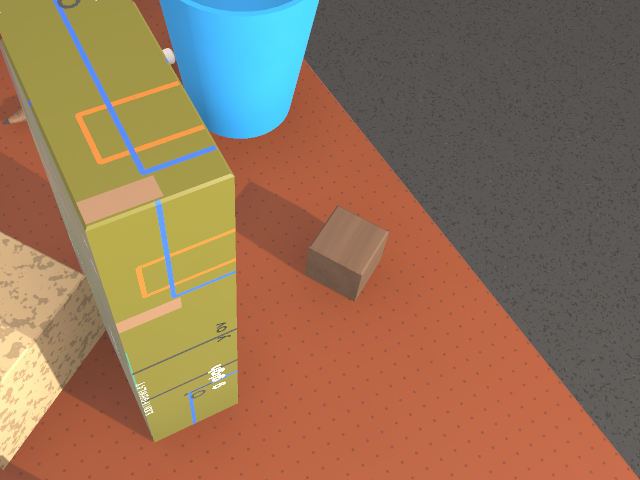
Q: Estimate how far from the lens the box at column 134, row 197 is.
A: about 8 in
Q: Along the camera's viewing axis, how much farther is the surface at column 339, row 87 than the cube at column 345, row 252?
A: about 39 in
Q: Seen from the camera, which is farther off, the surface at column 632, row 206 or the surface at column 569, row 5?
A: the surface at column 569, row 5
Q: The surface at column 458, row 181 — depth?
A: about 51 in
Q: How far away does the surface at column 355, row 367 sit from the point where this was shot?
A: about 15 in
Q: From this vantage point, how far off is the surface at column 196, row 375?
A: about 12 in
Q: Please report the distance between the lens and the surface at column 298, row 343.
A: about 15 in
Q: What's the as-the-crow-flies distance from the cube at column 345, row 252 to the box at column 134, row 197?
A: about 7 in
